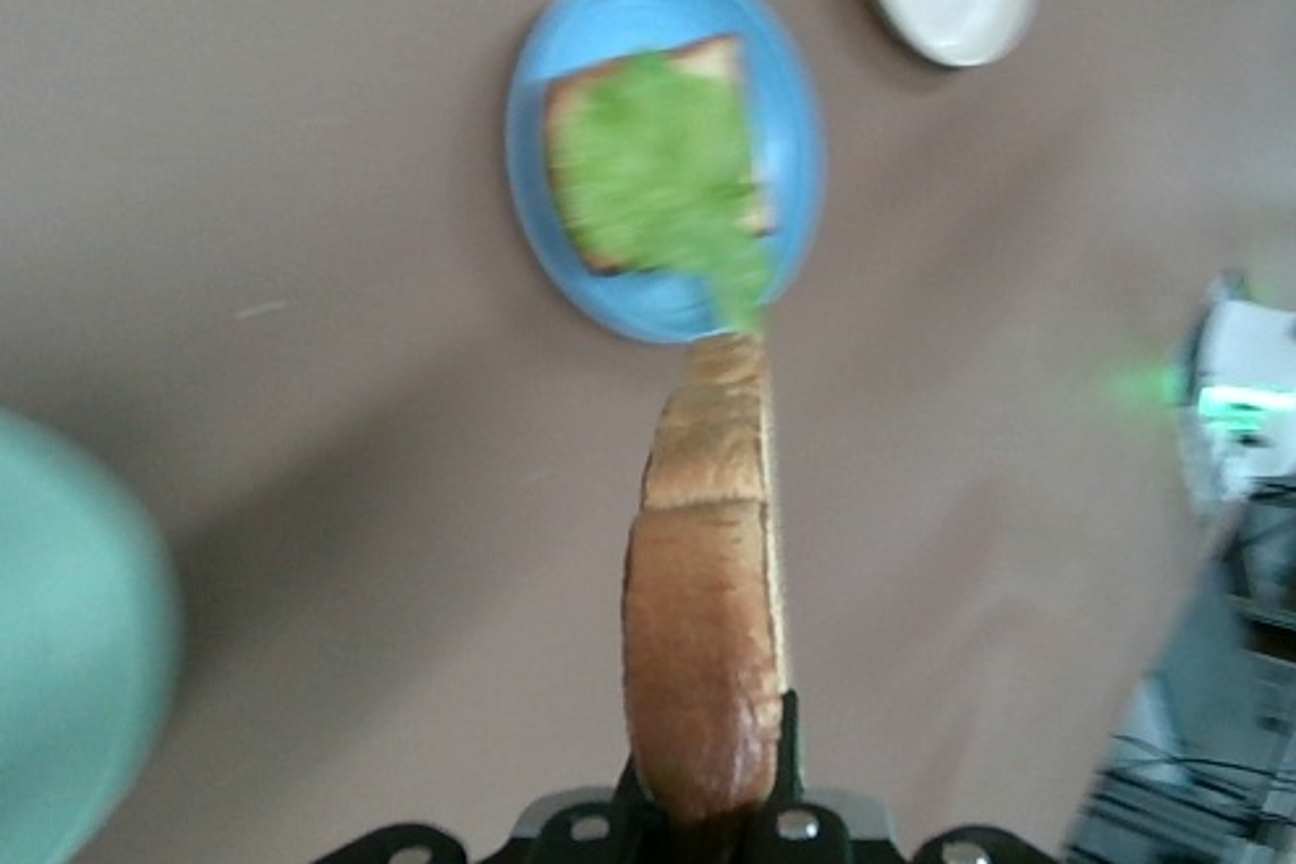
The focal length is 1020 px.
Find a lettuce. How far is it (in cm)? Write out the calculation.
Position in the image: (655, 192)
Opposite edges: (564, 120), (755, 219)
Size in pixels = sqrt((755 - 564)^2 + (219 - 120)^2) = 215 px
Physical size: about 11.3 cm
Depth = focal length * physical size / size in pixels = 1020 * 11.3 / 215 = 53.6 cm
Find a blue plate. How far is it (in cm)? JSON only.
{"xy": [637, 3], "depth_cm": 53.4}
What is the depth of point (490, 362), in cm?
49.9
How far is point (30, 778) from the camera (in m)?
0.37
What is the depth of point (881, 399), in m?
0.70
